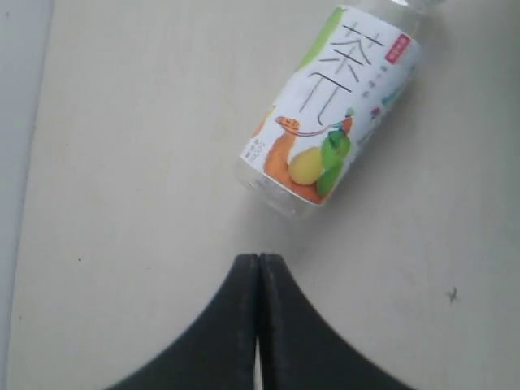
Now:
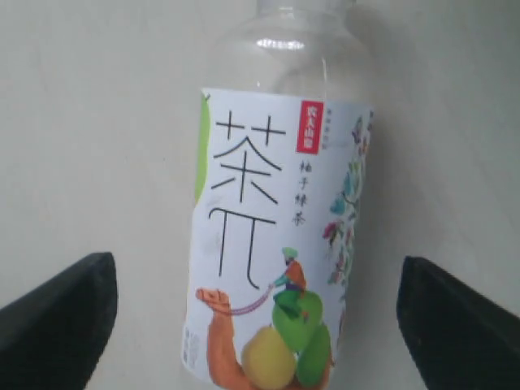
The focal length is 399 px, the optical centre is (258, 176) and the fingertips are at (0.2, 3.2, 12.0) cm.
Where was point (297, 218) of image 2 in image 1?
[365, 94]
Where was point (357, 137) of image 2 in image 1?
[411, 71]
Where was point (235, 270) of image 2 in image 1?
[311, 111]
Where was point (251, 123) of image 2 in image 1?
[366, 33]
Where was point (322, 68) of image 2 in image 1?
[413, 25]
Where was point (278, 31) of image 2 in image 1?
out of view
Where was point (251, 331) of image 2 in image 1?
[304, 147]
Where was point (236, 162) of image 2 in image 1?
[345, 51]
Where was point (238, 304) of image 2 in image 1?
[303, 130]
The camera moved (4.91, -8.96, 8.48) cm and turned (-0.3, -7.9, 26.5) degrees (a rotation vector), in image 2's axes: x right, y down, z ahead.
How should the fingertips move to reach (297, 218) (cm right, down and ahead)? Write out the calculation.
Match in image 1: (365, 94)
Lens distortion: small
Without the rotation = (365, 94) rotated by (0.3, 7.9, -26.5) degrees = (373, 35)
Shift in y = 35 − 218 = -183 px
Pixels from centre = 35 − 176 = -141 px
Depth = (focal length × move down − pixels from centre × move ahead) ÷ shift = (399 × (-8.96) − (-141) × 8.48) ÷ (-183) = (-3575.04 − (-1195.68)) ÷ (-183) = -2379.36 ÷ (-183) = 13.0 cm
Right of the camera = (x − centre x) × depth ÷ focal length = (297 − 258) × 13.0 ÷ 399 = 1.3 cm
Down from the camera = (y − centre y) × depth ÷ focal length = (218 − 176) × 13.0 ÷ 399 = 1.4 cm
From the fingertips = (right, down, depth) − fingertips = (1.3, 1.4, 13.0) − (0.2, 3.2, 12.0) = (1.1, -1.8, 1.0) cm
Between the fingers? no
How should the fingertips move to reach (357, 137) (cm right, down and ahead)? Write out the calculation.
Match in image 1: (411, 71)
Lens distortion: small
Without the rotation = (411, 71) rotated by (0.3, 7.9, -26.5) degrees = (407, -10)
Shift in y = -10 − 137 = -147 px
Pixels from centre = -10 − 176 = -186 px
Depth = (focal length × move down − pixels from centre × move ahead) ÷ shift = (399 × (-8.96) − (-186) × 8.48) ÷ (-147) = (-3575.04 − (-1577.28)) ÷ (-147) = -1997.76 ÷ (-147) = 13.6 cm
Right of the camera = (x − centre x) × depth ÷ focal length = (357 − 258) × 13.6 ÷ 399 = 3.4 cm
Down from the camera = (y − centre y) × depth ÷ focal length = (137 − 176) × 13.6 ÷ 399 = -1.3 cm
From the fingertips = (right, down, depth) − fingertips = (3.4, -1.3, 13.6) − (0.2, 3.2, 12.0) = (3.2, -4.5, 1.6) cm
Between the fingers? no
